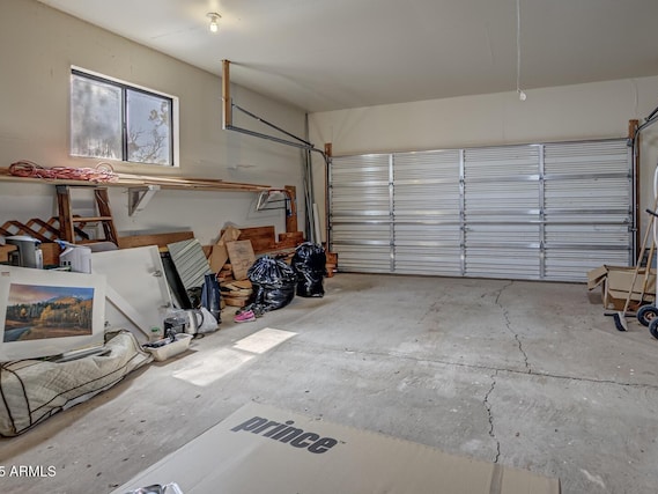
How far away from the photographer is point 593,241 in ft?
21.9

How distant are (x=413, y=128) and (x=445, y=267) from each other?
2.71m

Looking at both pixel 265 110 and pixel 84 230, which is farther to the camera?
pixel 265 110

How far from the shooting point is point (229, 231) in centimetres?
608

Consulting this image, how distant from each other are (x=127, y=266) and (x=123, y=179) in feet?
2.99

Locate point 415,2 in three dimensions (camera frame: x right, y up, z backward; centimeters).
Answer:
(85, 239, -400)

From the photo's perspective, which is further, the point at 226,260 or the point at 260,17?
the point at 226,260

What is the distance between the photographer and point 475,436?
2.29 meters

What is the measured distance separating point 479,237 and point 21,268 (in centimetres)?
659

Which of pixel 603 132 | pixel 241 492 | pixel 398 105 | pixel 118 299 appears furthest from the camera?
pixel 398 105

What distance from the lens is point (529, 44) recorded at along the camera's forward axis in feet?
16.4

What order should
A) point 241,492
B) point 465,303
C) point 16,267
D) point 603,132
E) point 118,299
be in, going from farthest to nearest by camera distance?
1. point 603,132
2. point 465,303
3. point 118,299
4. point 16,267
5. point 241,492

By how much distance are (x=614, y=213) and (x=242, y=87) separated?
20.8 feet

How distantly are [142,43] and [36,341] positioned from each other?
3639 millimetres

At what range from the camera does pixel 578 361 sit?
334 cm

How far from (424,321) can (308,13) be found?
351cm

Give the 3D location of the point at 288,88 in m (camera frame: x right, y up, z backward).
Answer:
(-0.66, 2.62, -6.83)

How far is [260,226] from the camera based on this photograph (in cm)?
712

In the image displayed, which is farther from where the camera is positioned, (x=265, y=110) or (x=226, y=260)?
(x=265, y=110)

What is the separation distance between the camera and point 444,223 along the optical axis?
24.9ft

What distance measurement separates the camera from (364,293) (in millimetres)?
6302

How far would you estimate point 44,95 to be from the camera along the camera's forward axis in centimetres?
399

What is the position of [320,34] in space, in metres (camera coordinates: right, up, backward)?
(-0.09, 2.44, -4.71)
